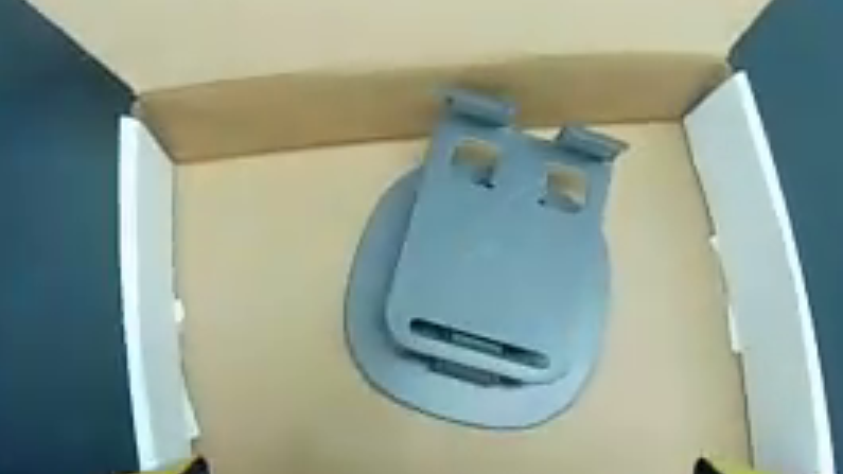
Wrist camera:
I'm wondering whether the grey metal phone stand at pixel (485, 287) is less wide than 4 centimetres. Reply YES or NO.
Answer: NO.
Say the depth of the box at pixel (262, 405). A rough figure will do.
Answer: 20 centimetres.
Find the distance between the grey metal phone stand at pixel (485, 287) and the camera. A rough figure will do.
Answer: 21 centimetres.
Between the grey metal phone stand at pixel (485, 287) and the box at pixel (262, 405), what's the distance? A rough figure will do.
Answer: 8 centimetres.
